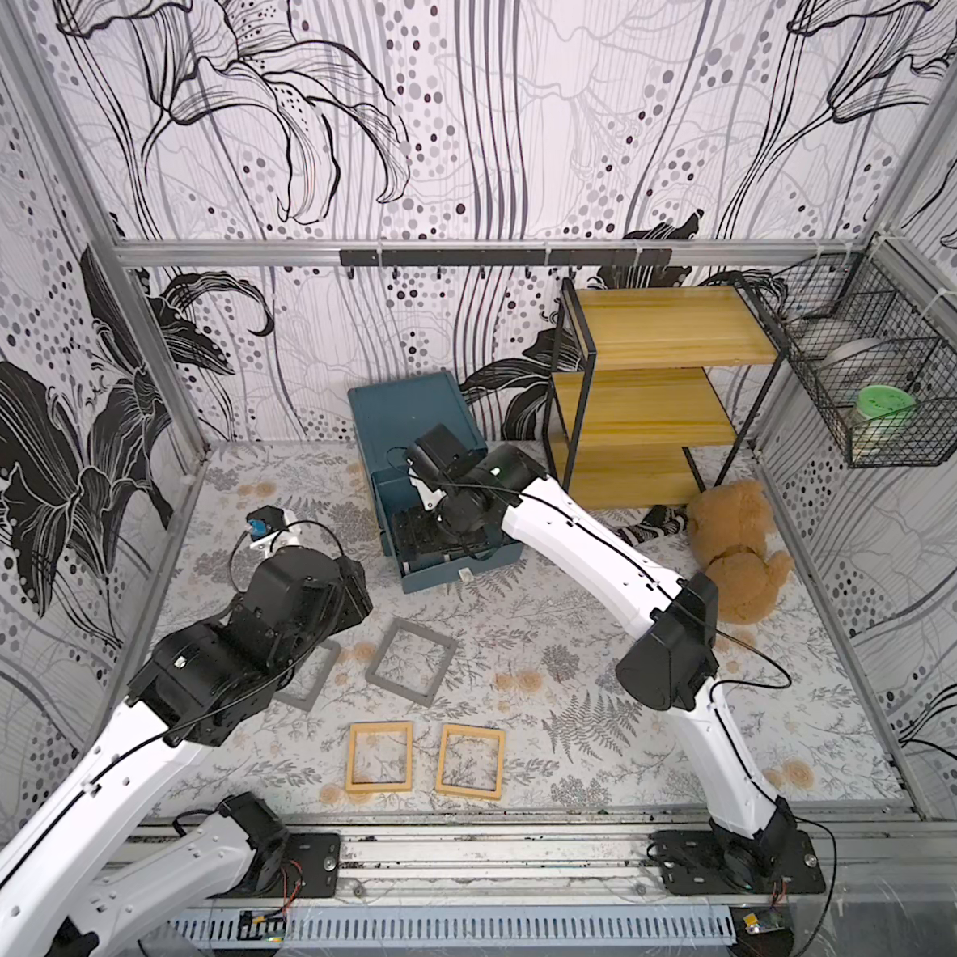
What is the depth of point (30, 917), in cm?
38.0
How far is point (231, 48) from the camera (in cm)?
74.5
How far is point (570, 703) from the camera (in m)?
0.89
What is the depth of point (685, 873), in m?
0.74
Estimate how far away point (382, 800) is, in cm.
80.6
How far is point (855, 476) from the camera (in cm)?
100.1
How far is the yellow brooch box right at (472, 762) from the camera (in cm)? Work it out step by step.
True span ≈ 9.3 cm
Endpoints: (438, 762), (505, 762)
Apparent span = 505 - 438 = 67 px
Focal length ≈ 590 px
Depth = focal length * true span / apparent span = 590 * 9.3 / 67 = 81.9 cm
